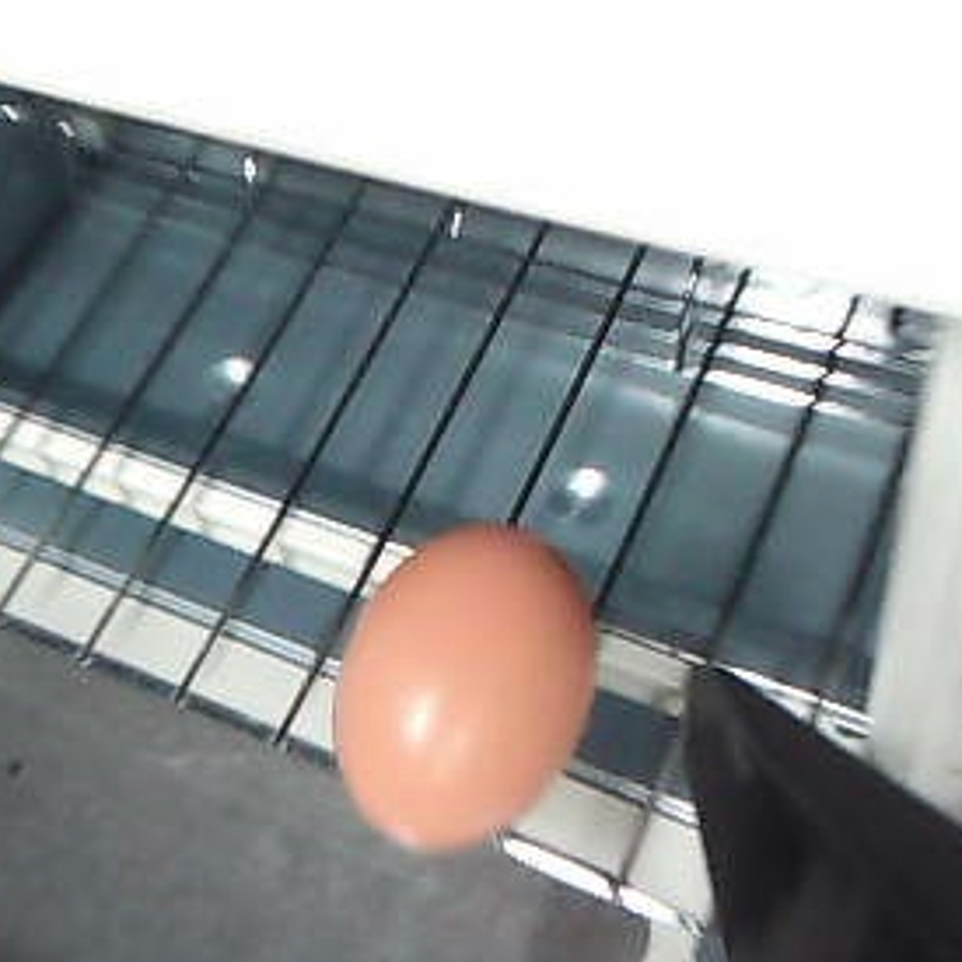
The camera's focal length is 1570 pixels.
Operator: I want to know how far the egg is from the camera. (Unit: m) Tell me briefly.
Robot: Somewhere near 0.255 m.
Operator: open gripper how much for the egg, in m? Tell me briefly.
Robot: roughly 0.043 m
